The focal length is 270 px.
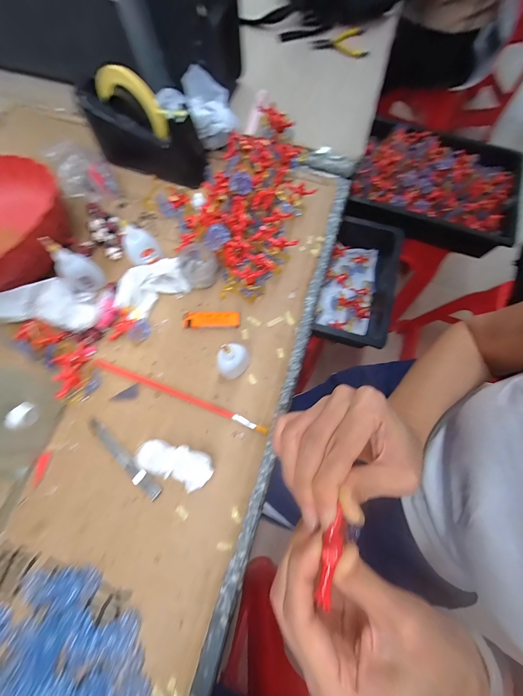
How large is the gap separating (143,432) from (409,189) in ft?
2.755

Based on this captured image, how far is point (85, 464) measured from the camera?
1.143 feet

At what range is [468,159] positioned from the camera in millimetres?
714

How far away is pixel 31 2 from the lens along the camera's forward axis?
0.432 m

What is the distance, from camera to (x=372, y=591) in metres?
0.148

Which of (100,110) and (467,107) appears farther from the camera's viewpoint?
(467,107)

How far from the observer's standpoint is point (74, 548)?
319 mm

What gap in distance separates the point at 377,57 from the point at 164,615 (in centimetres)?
104.9

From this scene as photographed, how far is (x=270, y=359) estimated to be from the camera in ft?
1.281

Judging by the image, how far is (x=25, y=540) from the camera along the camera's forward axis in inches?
12.89

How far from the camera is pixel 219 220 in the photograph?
412 millimetres

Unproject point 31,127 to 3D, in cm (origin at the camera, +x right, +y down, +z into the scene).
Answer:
(-44.4, -42.6, 52.3)

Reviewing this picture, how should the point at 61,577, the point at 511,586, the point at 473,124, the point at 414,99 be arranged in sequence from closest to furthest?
the point at 511,586 < the point at 61,577 < the point at 414,99 < the point at 473,124

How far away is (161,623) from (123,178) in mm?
667

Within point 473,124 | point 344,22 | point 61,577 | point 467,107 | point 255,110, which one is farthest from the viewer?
point 473,124

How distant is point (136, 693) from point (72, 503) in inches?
8.05

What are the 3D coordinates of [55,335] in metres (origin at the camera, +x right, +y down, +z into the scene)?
(-0.295, -0.017, 0.388)

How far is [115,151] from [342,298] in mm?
553

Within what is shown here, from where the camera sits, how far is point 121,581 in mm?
316

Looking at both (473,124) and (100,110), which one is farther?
(473,124)

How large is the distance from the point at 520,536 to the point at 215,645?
336mm

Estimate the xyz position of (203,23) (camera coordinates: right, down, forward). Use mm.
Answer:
(-88, -492, 410)

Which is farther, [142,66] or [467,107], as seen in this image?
[467,107]
